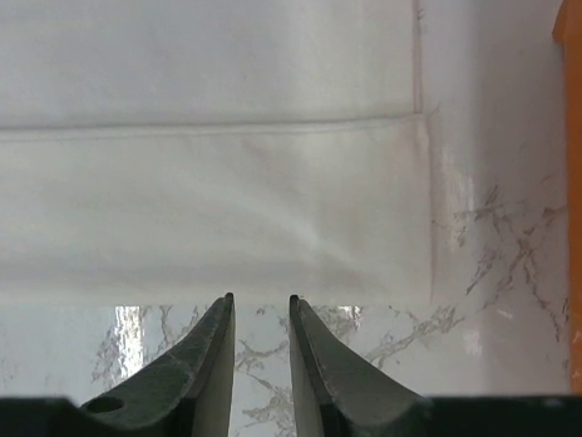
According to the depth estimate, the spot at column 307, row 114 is 23.7 cm from the camera.
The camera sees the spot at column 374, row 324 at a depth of 24.8 cm.
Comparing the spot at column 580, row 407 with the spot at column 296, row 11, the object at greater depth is the spot at column 296, row 11.
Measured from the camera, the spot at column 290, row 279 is 24.5 cm away.
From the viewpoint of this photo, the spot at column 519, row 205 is 24.3 cm away.
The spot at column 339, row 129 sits 23.8 cm from the camera.
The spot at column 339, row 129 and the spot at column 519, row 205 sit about 9.5 cm from each other.
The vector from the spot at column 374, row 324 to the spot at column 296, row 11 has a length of 15.5 cm.
